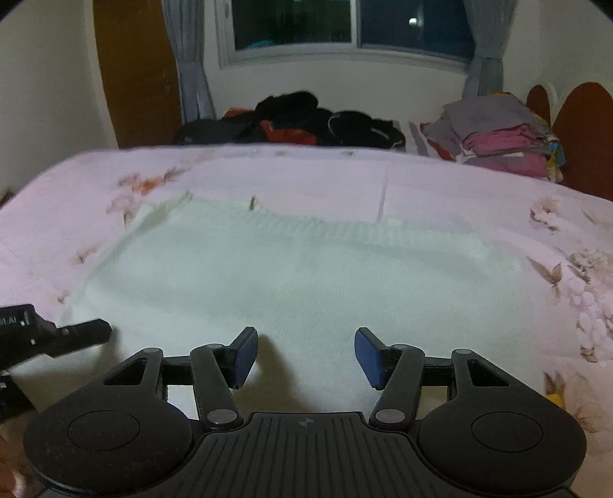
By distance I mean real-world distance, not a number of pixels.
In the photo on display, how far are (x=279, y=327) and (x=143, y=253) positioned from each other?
169 millimetres

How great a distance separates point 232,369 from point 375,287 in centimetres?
14.0

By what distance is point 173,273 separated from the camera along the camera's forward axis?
0.232 m

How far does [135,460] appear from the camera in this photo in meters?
0.037

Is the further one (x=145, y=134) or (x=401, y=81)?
(x=145, y=134)

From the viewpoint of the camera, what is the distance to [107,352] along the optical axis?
0.172 m

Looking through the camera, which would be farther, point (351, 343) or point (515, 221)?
point (515, 221)

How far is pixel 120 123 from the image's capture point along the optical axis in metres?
1.846

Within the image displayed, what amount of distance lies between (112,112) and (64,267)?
244.3cm

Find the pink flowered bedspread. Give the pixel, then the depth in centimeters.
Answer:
(459, 199), 30.7 centimeters

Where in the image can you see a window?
(345,27)

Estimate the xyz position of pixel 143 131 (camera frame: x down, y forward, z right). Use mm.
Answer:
(-1077, 1878, -1333)

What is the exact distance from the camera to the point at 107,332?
16.3 cm

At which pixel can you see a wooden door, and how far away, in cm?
[138,72], 154.0 cm

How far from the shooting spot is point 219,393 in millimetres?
66

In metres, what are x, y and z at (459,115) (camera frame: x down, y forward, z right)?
(-0.758, 1.168, 0.777)

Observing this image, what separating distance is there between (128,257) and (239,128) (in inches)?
38.43

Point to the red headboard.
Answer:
[582,138]

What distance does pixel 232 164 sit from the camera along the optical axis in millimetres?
391

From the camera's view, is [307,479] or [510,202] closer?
[307,479]

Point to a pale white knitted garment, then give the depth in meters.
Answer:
(306,276), 0.222 meters

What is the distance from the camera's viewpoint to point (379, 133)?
1.072 meters
